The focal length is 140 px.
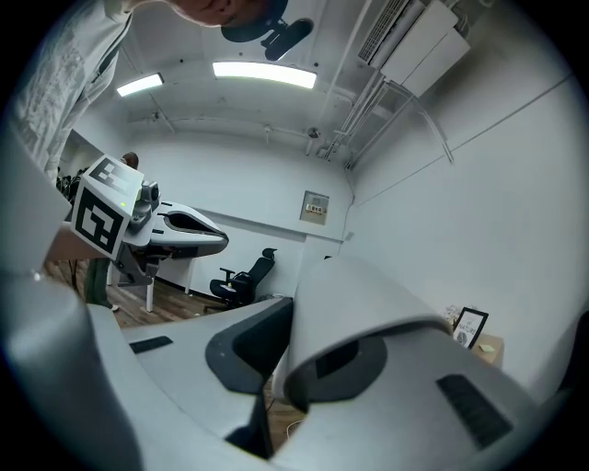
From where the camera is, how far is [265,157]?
2.262 m

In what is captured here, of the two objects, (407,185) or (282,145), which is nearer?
(407,185)

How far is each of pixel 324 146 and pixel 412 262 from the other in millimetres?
2203

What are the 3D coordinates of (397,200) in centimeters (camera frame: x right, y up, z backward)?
(113.2, 37.2, -134.1)

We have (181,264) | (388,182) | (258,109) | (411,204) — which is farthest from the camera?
(181,264)

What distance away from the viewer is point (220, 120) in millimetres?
1828

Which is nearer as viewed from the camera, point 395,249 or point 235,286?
point 395,249

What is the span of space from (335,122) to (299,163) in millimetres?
906

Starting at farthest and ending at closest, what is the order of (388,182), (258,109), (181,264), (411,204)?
(181,264), (258,109), (388,182), (411,204)

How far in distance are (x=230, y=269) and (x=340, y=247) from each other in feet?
6.329

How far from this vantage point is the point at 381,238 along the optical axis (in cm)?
150.0

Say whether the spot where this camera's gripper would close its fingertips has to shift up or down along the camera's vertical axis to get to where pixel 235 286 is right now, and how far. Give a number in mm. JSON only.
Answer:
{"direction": "down", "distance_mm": 616}

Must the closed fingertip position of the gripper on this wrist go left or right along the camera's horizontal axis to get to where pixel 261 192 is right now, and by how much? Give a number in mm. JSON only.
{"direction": "left", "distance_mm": 557}

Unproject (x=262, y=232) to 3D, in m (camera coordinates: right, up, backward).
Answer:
(-0.538, 0.015, -2.192)

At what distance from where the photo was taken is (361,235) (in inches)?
76.67

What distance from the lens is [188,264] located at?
2021 mm

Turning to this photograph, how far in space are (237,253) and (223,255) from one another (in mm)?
249

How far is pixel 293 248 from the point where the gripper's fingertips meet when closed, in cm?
213.0

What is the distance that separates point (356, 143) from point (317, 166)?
0.799 metres

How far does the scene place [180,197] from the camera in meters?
1.980

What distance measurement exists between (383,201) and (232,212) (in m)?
2.192

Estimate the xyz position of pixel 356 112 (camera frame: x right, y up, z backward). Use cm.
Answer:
(82.2, 164.5, -145.2)

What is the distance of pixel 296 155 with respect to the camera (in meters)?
2.350

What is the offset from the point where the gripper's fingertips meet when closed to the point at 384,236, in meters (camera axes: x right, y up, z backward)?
(1.030, 0.010, -1.355)

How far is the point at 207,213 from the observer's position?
2.086 metres

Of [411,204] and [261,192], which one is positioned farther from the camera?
[261,192]

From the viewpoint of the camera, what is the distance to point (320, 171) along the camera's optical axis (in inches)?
93.70
